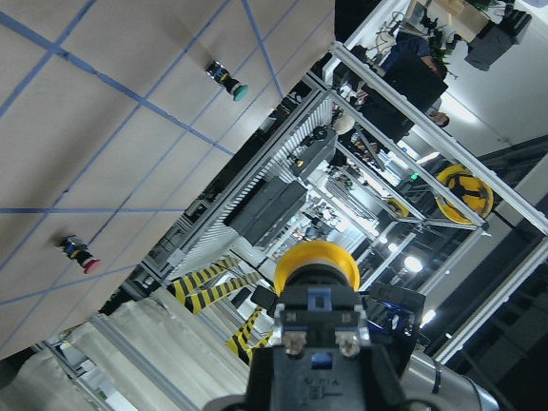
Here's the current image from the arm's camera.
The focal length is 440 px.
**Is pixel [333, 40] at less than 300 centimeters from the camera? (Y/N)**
Y

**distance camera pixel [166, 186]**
115.4 centimeters

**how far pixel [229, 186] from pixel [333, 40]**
83.4 centimeters

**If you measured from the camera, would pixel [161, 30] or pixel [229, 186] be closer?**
Pixel [161, 30]

